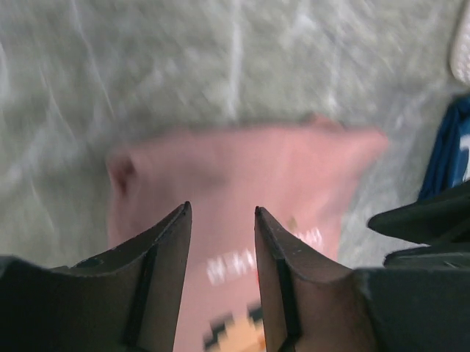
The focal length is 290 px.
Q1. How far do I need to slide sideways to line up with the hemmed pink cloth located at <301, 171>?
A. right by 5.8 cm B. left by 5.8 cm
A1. A. right by 5.8 cm

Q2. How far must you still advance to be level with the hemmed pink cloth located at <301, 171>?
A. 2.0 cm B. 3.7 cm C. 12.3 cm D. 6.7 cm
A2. D. 6.7 cm

